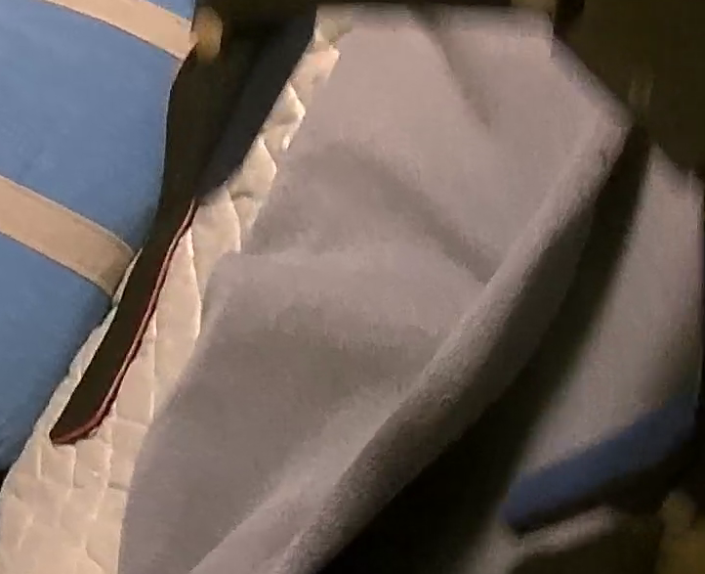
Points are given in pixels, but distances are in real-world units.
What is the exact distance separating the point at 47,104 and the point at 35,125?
24 mm

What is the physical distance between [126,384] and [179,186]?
182mm

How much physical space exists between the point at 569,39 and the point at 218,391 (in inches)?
8.27

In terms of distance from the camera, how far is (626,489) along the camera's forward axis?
5.29 inches

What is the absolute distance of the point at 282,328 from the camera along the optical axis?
10.64 inches

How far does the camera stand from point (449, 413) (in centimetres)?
15.6

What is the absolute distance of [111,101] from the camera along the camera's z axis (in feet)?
2.097

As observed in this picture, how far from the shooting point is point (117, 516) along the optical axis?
0.399 metres

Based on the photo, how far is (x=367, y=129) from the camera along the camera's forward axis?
12.46 inches

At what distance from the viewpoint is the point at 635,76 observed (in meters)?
0.097

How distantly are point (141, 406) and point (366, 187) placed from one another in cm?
25.3

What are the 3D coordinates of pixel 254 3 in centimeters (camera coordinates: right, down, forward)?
(-1.6, -5.2, 12.6)

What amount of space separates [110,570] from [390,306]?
224mm

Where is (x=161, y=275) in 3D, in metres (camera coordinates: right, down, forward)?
(-0.145, -0.011, 0.559)

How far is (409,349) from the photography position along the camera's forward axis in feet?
0.774

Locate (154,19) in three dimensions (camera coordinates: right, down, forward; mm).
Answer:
(-178, -267, 671)

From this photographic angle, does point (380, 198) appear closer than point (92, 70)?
Yes

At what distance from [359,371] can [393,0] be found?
0.496 feet

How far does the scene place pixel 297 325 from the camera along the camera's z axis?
0.266 meters
